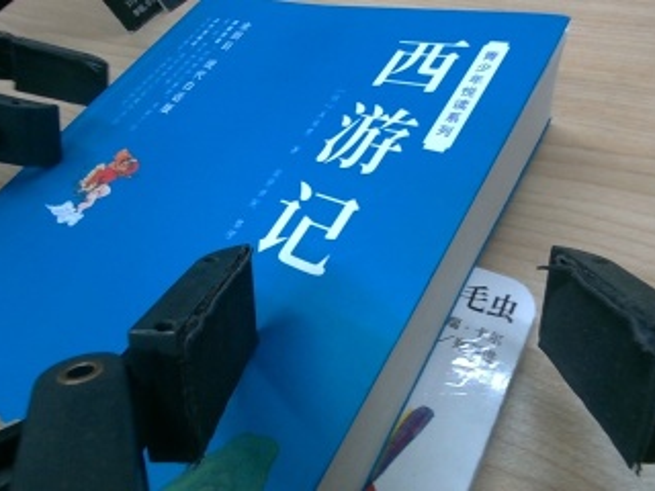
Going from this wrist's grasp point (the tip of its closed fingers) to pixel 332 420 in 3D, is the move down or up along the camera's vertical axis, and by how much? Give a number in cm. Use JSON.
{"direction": "down", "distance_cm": 2.4}

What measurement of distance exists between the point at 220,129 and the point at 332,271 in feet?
0.228

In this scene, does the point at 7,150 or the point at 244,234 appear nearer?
the point at 244,234

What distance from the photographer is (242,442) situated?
0.079 meters

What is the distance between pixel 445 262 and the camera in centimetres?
9.7

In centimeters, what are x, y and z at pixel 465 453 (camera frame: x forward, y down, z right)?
(10.6, 5.1, 3.4)

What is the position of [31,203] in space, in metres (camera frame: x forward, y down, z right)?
(0.161, -0.015, -0.102)

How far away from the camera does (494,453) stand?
11.4 centimetres

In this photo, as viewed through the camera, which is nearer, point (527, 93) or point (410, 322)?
point (410, 322)

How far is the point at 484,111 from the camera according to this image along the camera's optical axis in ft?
0.388

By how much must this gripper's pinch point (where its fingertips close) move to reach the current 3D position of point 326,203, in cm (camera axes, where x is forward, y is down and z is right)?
(0.7, -1.8, -1.8)

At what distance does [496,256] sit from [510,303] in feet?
0.080

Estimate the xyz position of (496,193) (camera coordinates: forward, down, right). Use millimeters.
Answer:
(116, -14, 45)

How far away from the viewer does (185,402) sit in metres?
0.065

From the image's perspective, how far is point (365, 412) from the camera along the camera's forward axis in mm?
79

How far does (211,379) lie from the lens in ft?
0.233

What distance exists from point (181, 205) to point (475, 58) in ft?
0.316

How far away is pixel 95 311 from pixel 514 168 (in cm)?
12.1

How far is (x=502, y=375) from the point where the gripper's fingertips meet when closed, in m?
0.039

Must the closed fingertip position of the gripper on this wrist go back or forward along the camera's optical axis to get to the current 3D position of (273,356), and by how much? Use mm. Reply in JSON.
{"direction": "back", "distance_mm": 24}

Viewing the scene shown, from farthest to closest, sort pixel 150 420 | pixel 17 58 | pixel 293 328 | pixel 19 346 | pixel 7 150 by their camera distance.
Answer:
pixel 17 58, pixel 7 150, pixel 19 346, pixel 293 328, pixel 150 420

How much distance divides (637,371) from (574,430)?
60mm

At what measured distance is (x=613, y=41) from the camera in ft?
0.565

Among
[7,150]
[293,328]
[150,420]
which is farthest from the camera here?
[7,150]

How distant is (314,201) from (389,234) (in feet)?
0.081

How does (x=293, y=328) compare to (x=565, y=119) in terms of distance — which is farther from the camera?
(x=565, y=119)

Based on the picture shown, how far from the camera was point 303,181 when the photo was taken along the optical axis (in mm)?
126
